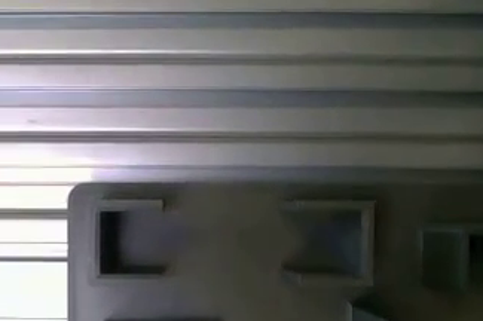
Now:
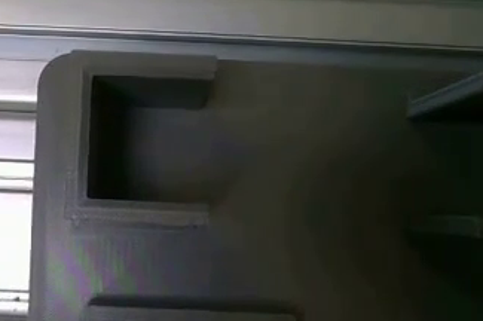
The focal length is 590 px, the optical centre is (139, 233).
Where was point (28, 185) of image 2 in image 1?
[65, 256]
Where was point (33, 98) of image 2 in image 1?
[66, 208]
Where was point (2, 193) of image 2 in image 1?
[50, 262]
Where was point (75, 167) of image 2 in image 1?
[95, 258]
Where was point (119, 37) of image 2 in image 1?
[115, 169]
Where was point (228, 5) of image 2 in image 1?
[177, 148]
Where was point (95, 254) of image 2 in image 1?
[106, 297]
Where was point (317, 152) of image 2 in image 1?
[230, 233]
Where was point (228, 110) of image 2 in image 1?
[178, 211]
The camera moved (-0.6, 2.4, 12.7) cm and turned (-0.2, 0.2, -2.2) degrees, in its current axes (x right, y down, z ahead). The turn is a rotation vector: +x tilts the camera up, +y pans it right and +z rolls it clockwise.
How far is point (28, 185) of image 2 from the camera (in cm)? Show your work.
Same point in image 1: (65, 256)
Lens distortion: small
Corrected for the turn = (65, 256) rotated by (0.2, -0.2, 2.2) degrees = (62, 251)
Parallax in y = 251 - 185 = 66 px
Pixels from centre = 251 - 233 = 18 px
Depth = (focal length * move down - pixels from centre * move ahead) / parallax = (590 * 2.4 - 18 * 12.7) / 66 = (1416 - 228.6) / 66 = 1187.4 / 66 = 18.0 cm
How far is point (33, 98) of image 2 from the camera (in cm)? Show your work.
Same point in image 1: (66, 208)
Lens distortion: small
Corrected for the turn = (66, 208) rotated by (0.2, -0.2, 2.2) degrees = (65, 203)
Parallax in y = 203 - 98 = 105 px
Pixels from centre = 203 - 233 = -30 px
Depth = (focal length * move down - pixels from centre * move ahead) / parallax = (590 * 2.4 - (-30) * 12.7) / 105 = (1416 - (-381)) / 105 = 1797 / 105 = 17.1 cm
